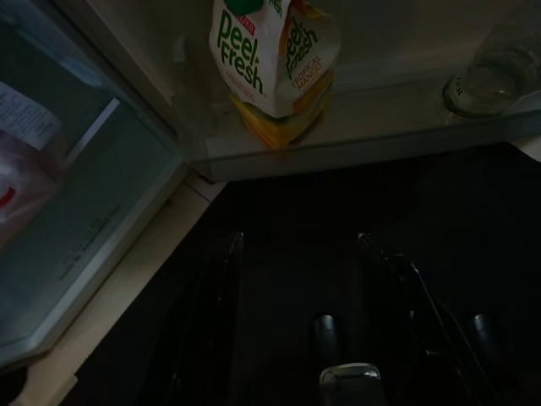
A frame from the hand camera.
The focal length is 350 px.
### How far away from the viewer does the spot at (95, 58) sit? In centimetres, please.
It's 32.7 centimeters away.

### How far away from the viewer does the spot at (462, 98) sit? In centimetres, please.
It's 28.8 centimeters away.

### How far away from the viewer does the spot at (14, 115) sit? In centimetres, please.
It's 36.5 centimeters away.

